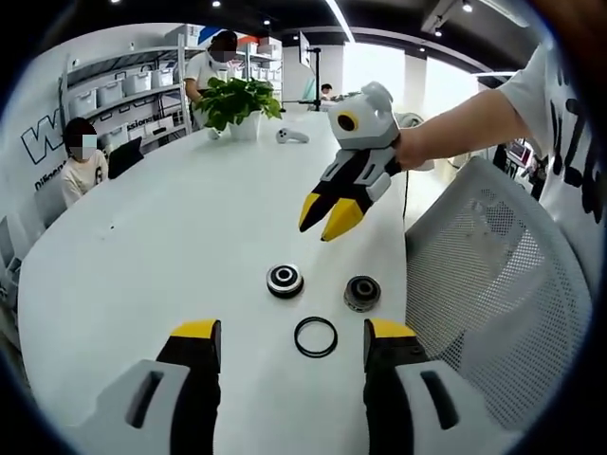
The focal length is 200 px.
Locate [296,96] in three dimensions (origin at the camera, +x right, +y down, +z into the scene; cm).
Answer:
(-11.3, -332.2, 414.4)

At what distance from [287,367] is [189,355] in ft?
0.43

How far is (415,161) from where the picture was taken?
238 mm

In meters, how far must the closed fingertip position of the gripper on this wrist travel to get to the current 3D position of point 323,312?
0.10

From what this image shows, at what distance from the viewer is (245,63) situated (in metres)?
2.43

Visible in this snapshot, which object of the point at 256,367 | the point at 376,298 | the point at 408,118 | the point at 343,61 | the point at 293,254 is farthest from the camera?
the point at 343,61

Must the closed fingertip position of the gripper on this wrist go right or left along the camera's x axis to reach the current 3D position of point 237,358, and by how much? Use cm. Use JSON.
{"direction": "left", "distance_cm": 6.7}

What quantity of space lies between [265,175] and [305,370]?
1.420 ft

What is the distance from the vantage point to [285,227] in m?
0.33

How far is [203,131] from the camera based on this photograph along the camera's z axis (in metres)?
1.07

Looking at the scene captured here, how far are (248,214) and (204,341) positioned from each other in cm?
29.1

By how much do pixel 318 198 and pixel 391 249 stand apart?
152mm

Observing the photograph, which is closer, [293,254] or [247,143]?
[293,254]

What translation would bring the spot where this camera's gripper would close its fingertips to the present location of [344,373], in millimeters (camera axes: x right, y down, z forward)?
(39, 81, 41)

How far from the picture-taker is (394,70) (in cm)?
333.8

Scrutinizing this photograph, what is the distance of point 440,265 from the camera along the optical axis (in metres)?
0.23

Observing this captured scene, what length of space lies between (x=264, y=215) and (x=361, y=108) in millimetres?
239

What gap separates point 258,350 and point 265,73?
437.1 cm

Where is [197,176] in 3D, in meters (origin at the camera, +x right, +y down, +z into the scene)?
(-0.289, -0.153, 0.497)

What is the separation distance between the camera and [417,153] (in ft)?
0.75

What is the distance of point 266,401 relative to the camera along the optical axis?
0.13 m

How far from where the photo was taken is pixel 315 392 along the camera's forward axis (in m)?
0.14

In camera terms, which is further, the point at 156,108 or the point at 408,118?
the point at 156,108

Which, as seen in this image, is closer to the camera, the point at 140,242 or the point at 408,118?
the point at 140,242

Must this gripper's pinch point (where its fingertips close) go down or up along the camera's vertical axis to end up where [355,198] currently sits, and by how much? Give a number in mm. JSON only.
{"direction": "up", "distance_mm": 91}

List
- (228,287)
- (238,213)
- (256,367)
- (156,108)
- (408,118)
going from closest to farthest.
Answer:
1. (256,367)
2. (228,287)
3. (238,213)
4. (408,118)
5. (156,108)

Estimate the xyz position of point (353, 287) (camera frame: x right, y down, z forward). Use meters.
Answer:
(0.059, 0.064, 0.216)
